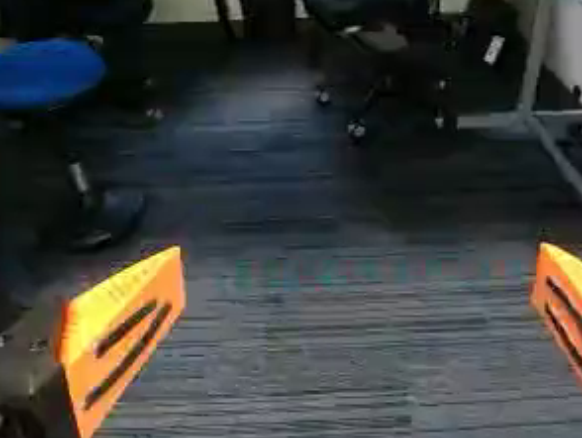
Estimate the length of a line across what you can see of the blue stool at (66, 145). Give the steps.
Real size ≈ 61.1 cm
Endpoints: (16, 44), (115, 241)
Apparent size = √((115 − 16)² + (241 − 44)²) = 220 px
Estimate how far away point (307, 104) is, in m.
2.237
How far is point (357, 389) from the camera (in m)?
1.062
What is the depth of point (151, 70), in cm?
262.9
